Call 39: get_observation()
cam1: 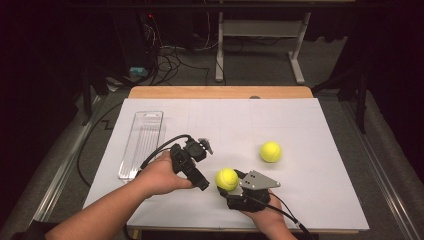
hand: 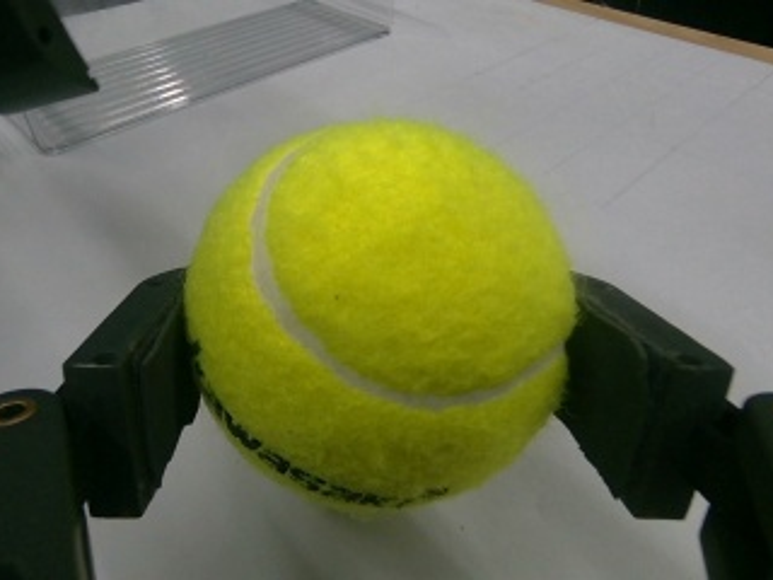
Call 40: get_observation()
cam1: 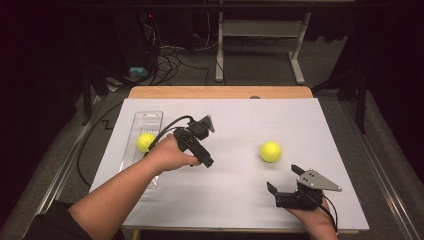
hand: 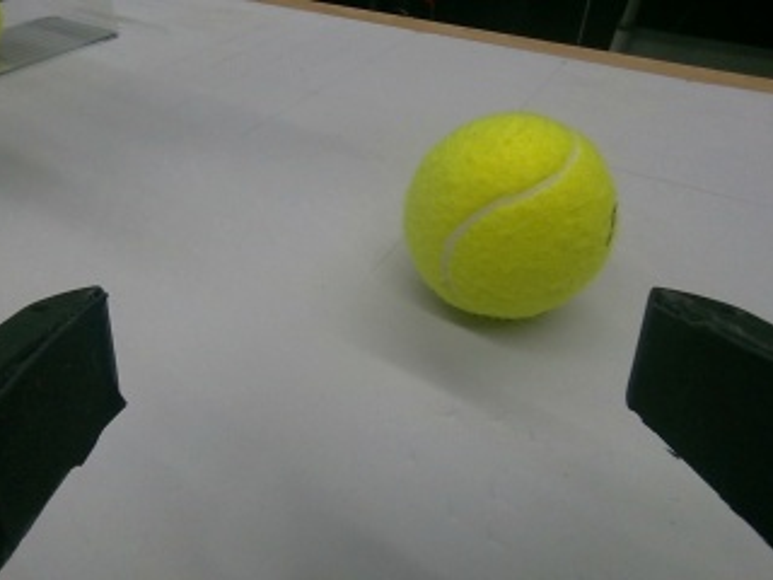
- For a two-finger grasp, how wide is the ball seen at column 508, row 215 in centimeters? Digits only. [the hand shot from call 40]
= 6.0
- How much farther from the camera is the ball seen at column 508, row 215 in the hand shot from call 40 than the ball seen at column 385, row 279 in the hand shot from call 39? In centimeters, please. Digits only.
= 8.7
